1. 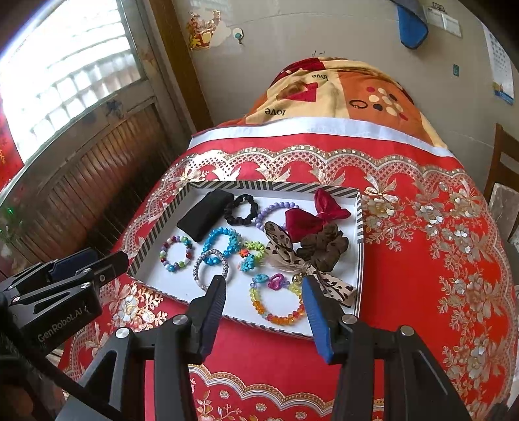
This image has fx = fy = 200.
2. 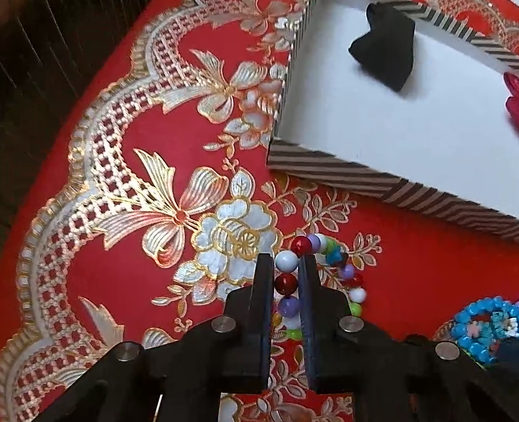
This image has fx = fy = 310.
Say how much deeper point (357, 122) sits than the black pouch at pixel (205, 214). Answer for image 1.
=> approx. 5.1 cm
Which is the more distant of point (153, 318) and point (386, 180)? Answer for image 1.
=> point (386, 180)
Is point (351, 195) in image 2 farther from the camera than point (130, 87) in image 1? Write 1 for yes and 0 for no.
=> 0
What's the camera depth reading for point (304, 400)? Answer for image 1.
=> approx. 13.6 cm
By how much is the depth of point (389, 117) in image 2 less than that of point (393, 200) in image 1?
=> 8.1 cm
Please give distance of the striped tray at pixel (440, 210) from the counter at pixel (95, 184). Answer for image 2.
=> approx. 22.8 cm
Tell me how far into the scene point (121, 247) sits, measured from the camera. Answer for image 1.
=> approx. 36.2 cm
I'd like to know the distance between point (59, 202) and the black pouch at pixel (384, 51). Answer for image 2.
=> approx. 26.9 cm
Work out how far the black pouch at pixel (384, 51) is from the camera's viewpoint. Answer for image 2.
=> approx. 21.6 cm
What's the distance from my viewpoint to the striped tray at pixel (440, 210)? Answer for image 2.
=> approx. 18.0 cm
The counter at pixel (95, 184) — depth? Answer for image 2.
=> approx. 18.9 cm
